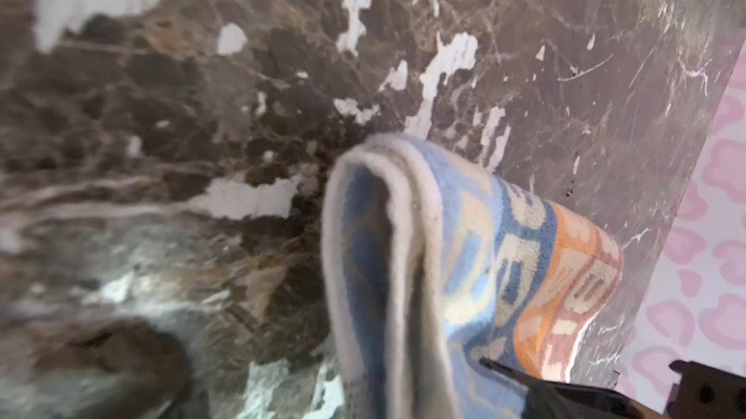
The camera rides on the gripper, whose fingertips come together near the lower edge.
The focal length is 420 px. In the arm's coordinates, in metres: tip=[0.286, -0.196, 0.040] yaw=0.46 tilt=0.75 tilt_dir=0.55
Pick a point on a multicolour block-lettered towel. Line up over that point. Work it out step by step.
Multicolour block-lettered towel: pixel (467, 272)
Spot straight below the gripper: (342, 391)
Gap right in the image ≈ 0.049 m
Gap up in the image ≈ 0.007 m
Image right, in the arm's axes = (cos(yaw), sin(yaw)) = (cos(0.46), sin(0.46)) = (0.896, 0.444)
Image up, in the arm's axes = (-sin(yaw), cos(yaw)) = (-0.444, 0.896)
Move = gap right × image right + gap up × image up = 0.049 × (0.896, 0.444) + 0.007 × (-0.444, 0.896) = (0.041, 0.028) m
New position = tip + move = (0.286, -0.196) + (0.041, 0.028) = (0.327, -0.168) m
Length of the move = √(0.041² + 0.028²) = 0.050 m
Lined up before moving (within 0.02 m)? 0.050 ≥ 0.02, so no
